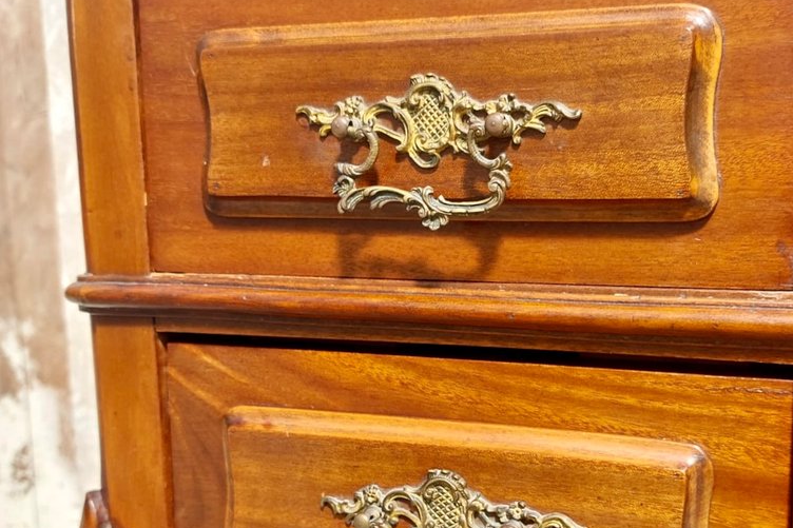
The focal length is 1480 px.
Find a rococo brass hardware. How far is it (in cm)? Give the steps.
Position in the image: (428, 140)
Endpoints: (302, 123), (577, 120)
Size in the image = √((577 - 302)² + (123 - 120)²) = 275 px
True size ≈ 12.2 cm
Depth = focal length × true size / size in the image = 1480 × 12.2 / 275 = 65.7 cm
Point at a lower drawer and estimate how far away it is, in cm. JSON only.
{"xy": [492, 509], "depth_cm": 66.5}
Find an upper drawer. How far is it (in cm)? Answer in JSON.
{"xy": [483, 112], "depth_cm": 64.5}
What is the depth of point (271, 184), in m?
0.69
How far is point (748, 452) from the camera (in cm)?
63.8
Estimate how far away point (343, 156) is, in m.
0.68
